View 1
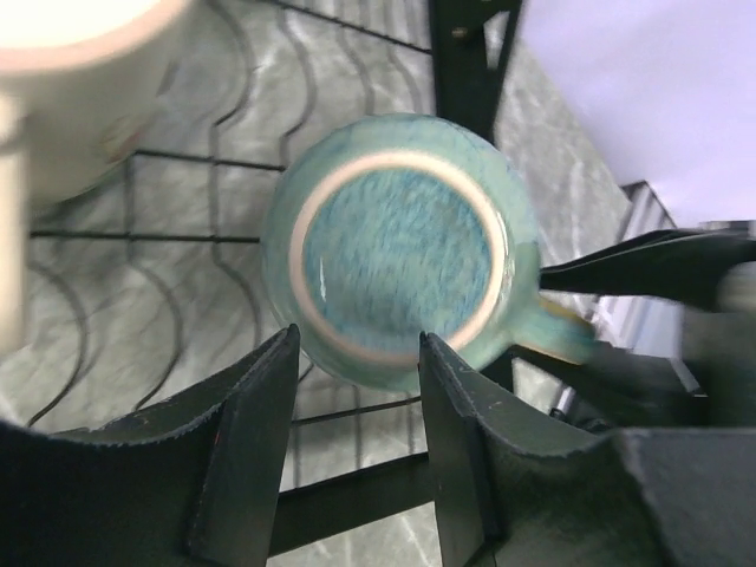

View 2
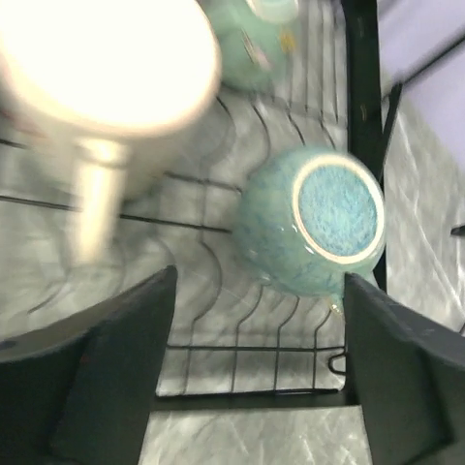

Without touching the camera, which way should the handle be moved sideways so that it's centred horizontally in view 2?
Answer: right
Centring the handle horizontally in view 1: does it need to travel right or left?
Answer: left
